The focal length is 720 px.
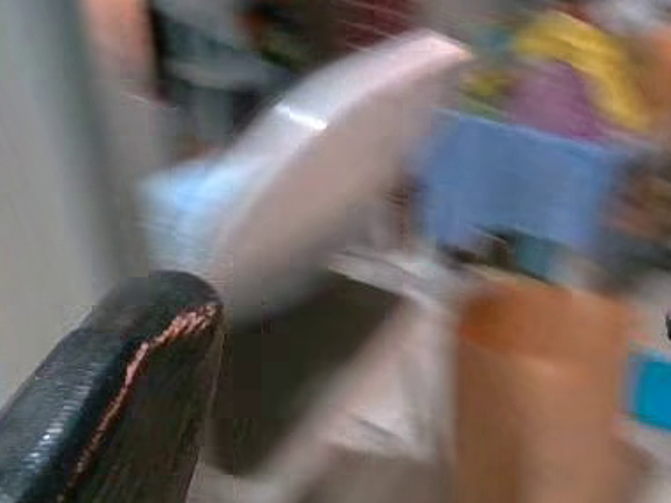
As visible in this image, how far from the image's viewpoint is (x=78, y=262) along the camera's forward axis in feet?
1.432

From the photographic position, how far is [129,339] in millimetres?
74

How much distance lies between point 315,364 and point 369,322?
0.087 metres

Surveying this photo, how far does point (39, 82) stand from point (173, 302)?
34.8 centimetres

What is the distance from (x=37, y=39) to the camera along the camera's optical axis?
0.383 metres

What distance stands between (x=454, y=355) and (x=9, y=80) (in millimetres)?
681

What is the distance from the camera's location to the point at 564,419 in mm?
901

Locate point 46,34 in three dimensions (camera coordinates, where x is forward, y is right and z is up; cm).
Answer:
(38.3, -14.7, 11.1)

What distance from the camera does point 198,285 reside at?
0.094 meters

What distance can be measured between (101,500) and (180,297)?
0.027 m

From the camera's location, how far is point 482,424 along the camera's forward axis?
935 mm

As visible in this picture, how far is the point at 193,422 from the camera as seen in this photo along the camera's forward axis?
3.54 inches

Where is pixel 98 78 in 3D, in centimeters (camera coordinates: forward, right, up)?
(42.1, -13.4, 9.8)

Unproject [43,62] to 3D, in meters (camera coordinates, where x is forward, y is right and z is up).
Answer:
(0.387, -0.151, 0.098)

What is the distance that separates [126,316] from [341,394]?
29.15 inches

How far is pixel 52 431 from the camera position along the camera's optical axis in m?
0.064

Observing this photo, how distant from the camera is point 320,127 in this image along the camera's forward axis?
58.1 centimetres
